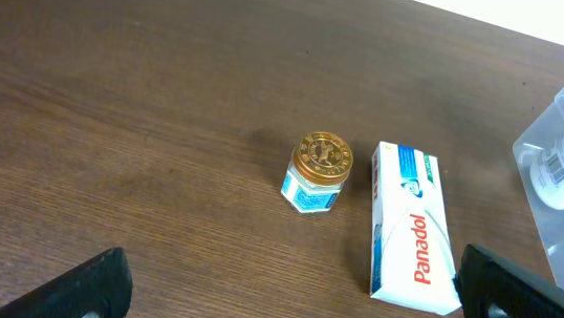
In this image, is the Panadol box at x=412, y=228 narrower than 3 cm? no
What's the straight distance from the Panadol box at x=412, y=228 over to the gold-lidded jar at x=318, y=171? That's roughly 7.7 cm.
